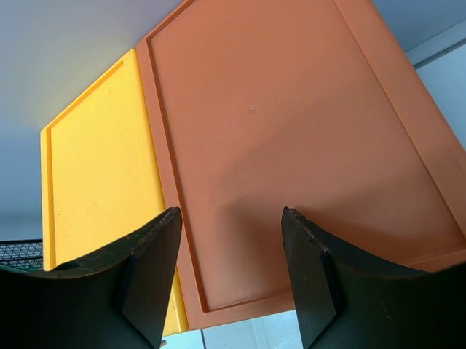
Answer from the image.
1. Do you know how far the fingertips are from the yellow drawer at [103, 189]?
0.141 m.
